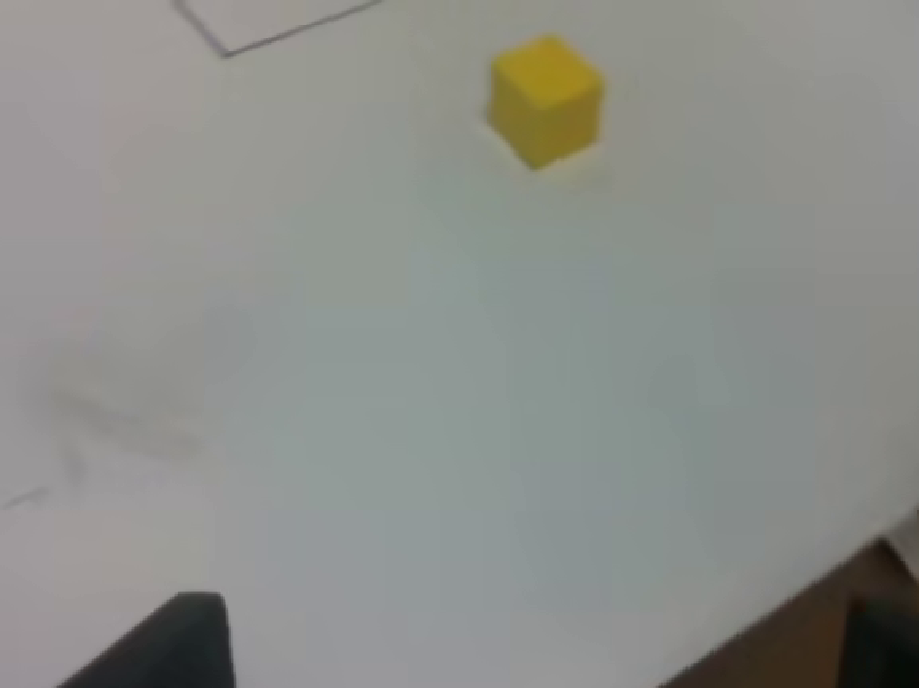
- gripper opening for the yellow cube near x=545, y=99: 0.056 m
